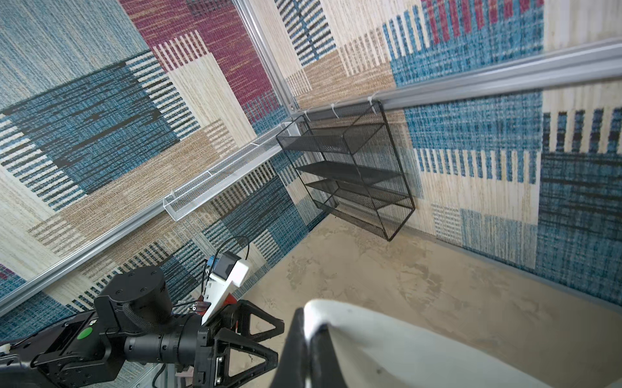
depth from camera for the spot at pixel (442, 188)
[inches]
20.3 inches
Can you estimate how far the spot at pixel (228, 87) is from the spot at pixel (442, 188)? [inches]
26.1 inches
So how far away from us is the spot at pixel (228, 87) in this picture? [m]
0.686 metres
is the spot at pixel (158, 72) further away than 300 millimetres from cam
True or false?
true
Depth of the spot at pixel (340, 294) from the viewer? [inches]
23.3 inches
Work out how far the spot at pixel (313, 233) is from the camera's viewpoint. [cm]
85.3 centimetres
